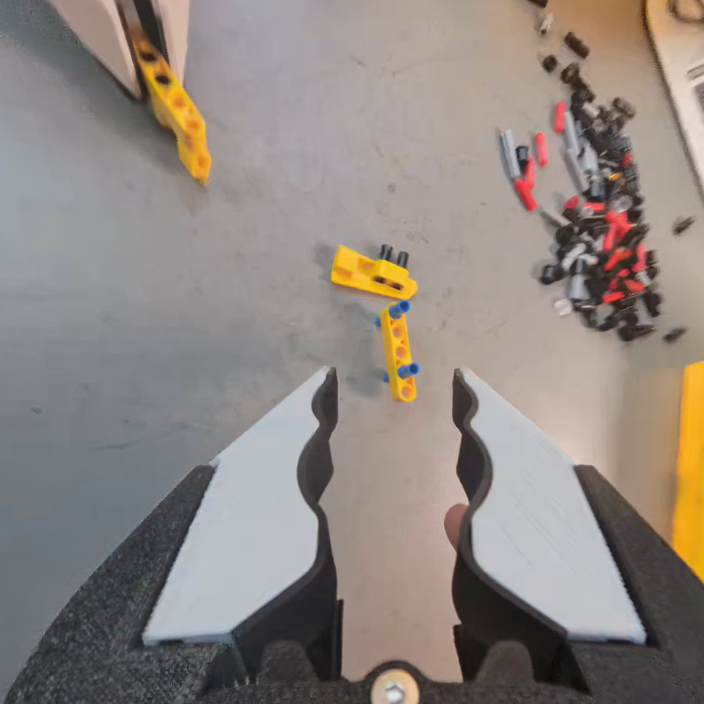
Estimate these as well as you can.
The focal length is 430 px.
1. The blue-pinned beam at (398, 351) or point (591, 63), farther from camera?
point (591, 63)
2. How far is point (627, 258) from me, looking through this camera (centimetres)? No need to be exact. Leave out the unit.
24
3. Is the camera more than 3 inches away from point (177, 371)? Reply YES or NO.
YES
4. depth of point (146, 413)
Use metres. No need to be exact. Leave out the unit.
0.16
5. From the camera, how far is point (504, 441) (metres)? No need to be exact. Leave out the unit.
0.09
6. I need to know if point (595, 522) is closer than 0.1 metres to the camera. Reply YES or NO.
YES
